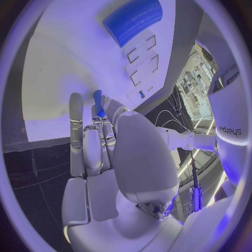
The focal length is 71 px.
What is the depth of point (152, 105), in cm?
52.4
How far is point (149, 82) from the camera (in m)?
0.204
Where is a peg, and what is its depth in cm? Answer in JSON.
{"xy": [98, 96], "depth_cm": 12.2}
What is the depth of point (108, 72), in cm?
11.2
